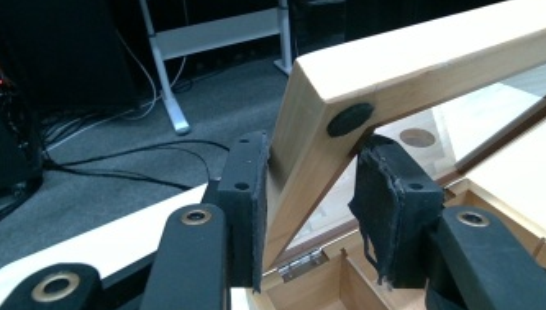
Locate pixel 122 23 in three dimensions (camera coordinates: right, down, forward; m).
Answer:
(-0.742, -0.647, 1.747)

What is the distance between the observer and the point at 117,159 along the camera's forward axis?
1.593 metres

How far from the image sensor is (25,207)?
1.385 meters

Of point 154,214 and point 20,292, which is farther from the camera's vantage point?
point 154,214

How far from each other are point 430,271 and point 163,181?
1.459m

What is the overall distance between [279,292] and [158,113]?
1784 millimetres

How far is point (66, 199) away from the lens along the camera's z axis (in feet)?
4.603

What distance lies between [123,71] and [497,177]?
5.391 ft

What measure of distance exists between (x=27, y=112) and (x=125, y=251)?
5.497ft

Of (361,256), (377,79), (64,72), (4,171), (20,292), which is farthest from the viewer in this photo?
(64,72)

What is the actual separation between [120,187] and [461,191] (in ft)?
4.493

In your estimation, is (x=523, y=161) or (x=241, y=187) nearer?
(x=241, y=187)

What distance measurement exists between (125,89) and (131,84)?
1.85 inches

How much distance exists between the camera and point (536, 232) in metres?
0.276

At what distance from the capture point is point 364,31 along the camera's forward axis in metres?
1.816

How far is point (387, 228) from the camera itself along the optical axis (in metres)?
0.080

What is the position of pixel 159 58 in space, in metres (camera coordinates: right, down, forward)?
(-0.563, -0.483, 1.772)

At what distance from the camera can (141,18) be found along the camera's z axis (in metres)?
1.757

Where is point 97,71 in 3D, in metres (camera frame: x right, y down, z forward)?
(-0.829, -0.397, 1.689)

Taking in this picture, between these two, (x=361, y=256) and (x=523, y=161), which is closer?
(x=361, y=256)

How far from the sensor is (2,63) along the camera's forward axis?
158.6 cm

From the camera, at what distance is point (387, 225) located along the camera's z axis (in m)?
0.080

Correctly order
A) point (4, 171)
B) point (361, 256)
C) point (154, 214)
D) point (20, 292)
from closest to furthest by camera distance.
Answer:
1. point (20, 292)
2. point (361, 256)
3. point (154, 214)
4. point (4, 171)
